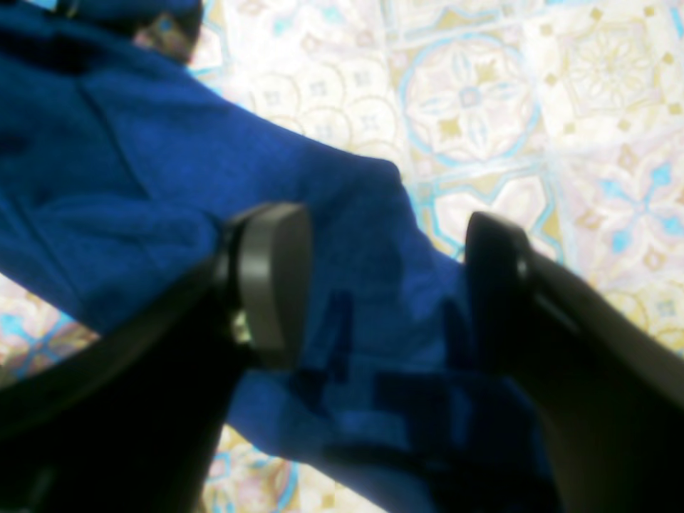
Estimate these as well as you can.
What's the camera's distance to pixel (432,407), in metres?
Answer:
0.186 m
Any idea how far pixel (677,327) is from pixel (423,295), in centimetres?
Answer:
15.4 cm
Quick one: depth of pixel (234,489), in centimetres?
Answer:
22.3 cm
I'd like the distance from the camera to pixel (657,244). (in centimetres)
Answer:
21.2 cm
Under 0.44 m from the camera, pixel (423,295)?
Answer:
Yep
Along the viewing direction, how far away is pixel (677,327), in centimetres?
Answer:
20.6 cm
